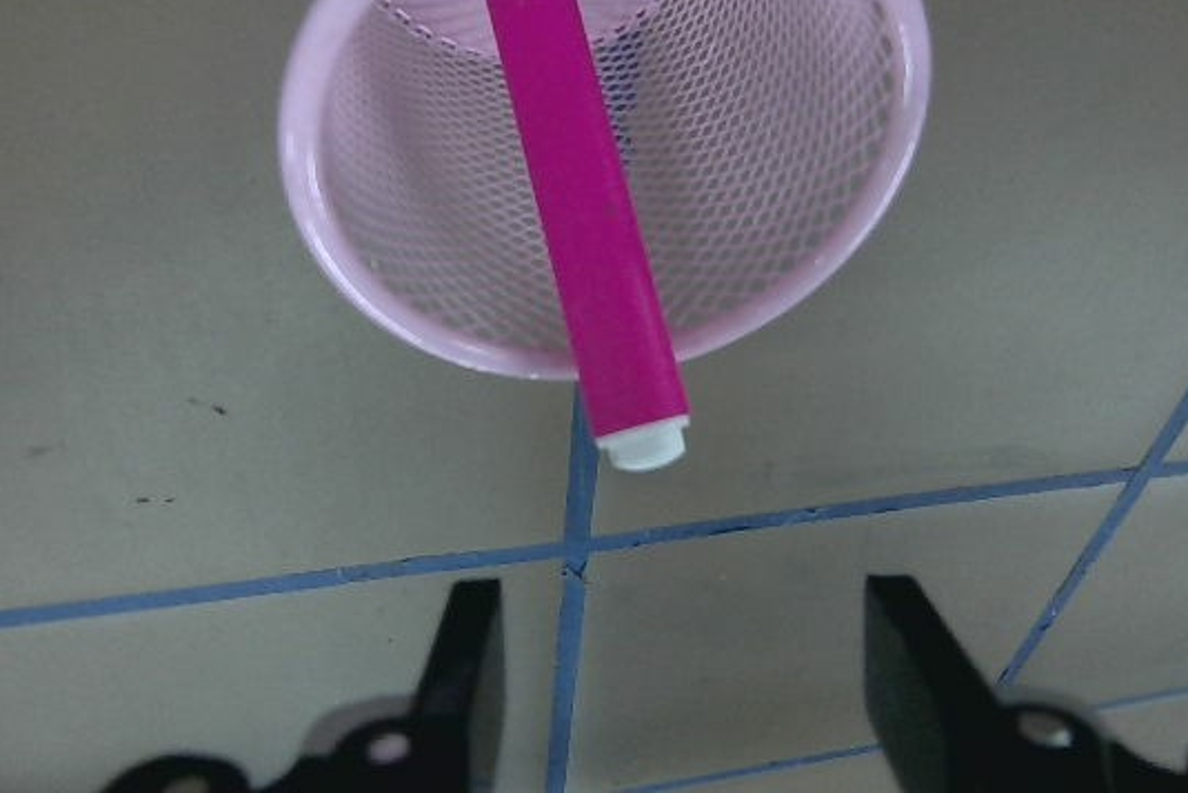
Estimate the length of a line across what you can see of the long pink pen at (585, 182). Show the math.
Physical size ≈ 1.4 cm
Edges: (534, 196), (625, 173)
Apparent size = √((625 - 534)² + (196 - 173)²) = 94 px
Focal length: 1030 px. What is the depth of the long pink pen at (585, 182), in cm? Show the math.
Depth = focal length · physical size / apparent size = 1030 · 1.4 / 94 = 15.3 cm
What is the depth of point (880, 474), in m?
0.390
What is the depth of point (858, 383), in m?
0.350
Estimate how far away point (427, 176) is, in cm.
18.9
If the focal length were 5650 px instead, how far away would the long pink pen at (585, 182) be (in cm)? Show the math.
Depth = focal length · physical size / apparent size = 5650 · 1.4 / 94 = 84.1 cm
